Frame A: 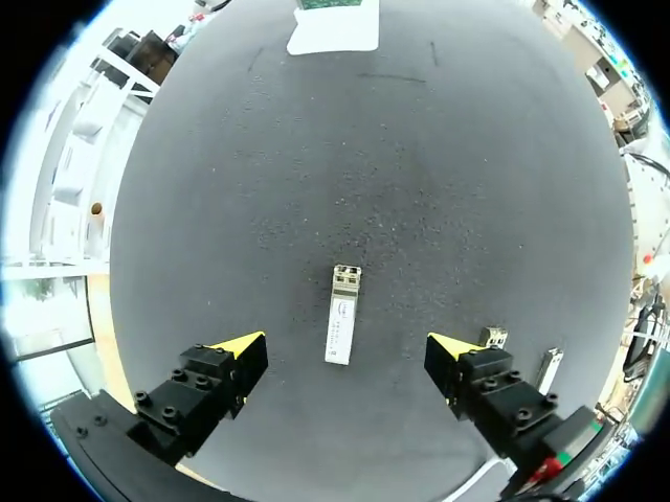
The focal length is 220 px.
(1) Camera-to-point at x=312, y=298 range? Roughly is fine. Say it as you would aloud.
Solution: five inches
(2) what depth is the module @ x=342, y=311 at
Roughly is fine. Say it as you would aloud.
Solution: five inches
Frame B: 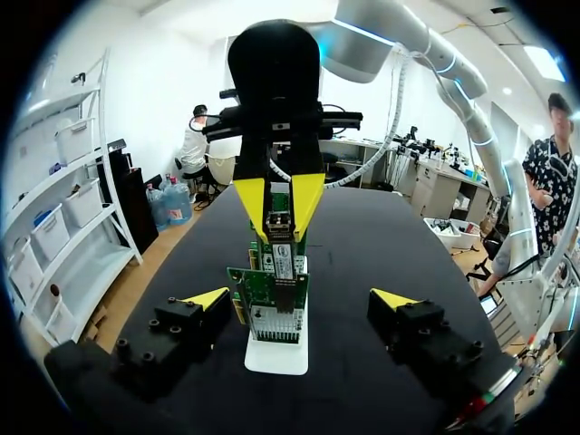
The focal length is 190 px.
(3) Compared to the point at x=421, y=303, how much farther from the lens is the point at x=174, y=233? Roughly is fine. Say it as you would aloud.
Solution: sixty-one inches
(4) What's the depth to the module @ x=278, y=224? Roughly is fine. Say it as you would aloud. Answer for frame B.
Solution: four inches
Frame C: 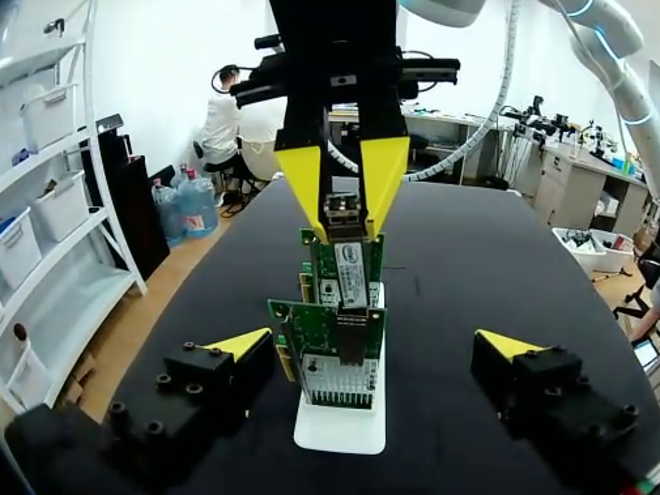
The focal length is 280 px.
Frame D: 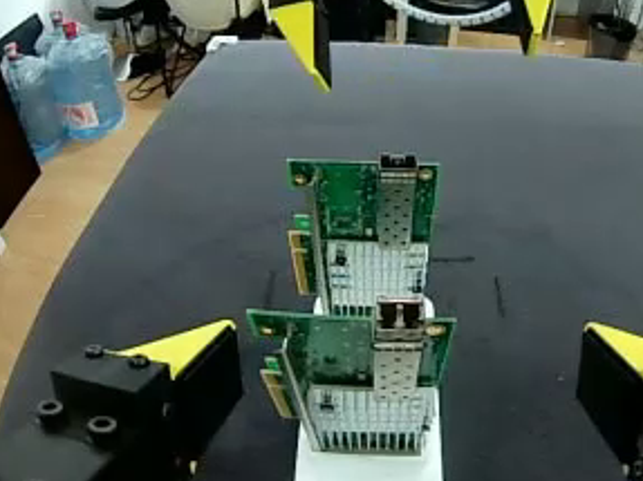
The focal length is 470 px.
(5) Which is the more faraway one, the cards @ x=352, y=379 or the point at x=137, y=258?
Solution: the point at x=137, y=258
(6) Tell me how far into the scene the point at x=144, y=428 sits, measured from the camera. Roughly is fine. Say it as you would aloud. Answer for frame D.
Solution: three inches
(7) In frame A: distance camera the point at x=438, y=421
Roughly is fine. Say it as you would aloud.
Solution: four inches
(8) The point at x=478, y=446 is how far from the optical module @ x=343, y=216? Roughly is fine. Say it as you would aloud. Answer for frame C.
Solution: ten inches
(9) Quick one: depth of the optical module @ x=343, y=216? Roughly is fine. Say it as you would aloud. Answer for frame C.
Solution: four inches
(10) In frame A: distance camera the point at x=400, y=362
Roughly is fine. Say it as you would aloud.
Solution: five inches
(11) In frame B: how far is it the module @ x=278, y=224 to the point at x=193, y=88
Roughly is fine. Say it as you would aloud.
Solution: one hundred thirty inches
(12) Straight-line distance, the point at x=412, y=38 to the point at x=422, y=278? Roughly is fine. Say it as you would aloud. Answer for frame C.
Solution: one hundred twelve inches
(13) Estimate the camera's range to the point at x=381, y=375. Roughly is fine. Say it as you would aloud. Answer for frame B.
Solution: seven inches
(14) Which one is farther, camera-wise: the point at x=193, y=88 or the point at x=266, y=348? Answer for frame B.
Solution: the point at x=193, y=88
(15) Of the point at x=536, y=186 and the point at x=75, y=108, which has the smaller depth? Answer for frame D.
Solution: the point at x=536, y=186
